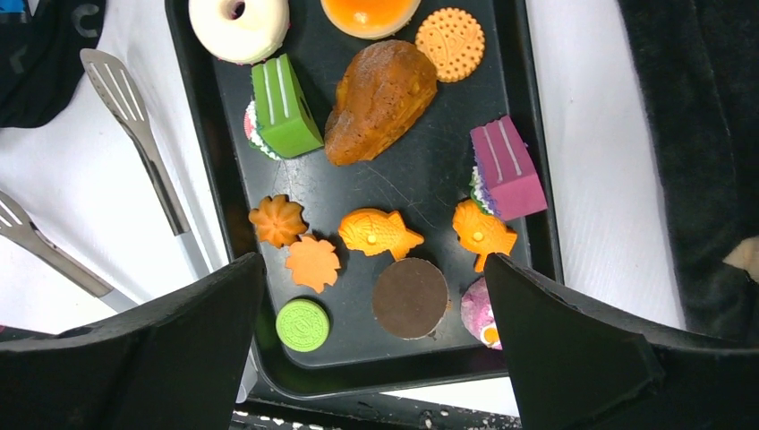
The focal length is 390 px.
Is the gripper going to be short of the brown disc at [410, 297] even after moving 3.1 centimeters in the direction it points?
(1) No
(2) Yes
2

how much to nudge the hand left or right for the green slice at [285, 107]
(1) left: 5.9 centimeters
(2) right: 5.9 centimeters
1

Fingertips to the purple slice at [507, 168]: how far?
(1) 25.6 centimeters
(2) 50.6 centimeters
(3) 13.0 centimeters
3

what's the forward distance to the green slice at [285, 107] from the fingertips along the tool axis
(1) 13.3 centimeters
(2) 21.2 centimeters
(3) 8.3 centimeters
1

how far in front of the tool tip is the green disc at [302, 324], along the approach
(1) 4.8 centimeters
(2) 10.5 centimeters
1

Estimate the distance between the camera and the brown cake.
(1) 25.7 centimeters
(2) 46.0 centimeters
1

To center the gripper on the brown disc at [410, 297], go left or right?
(1) right
(2) left
1

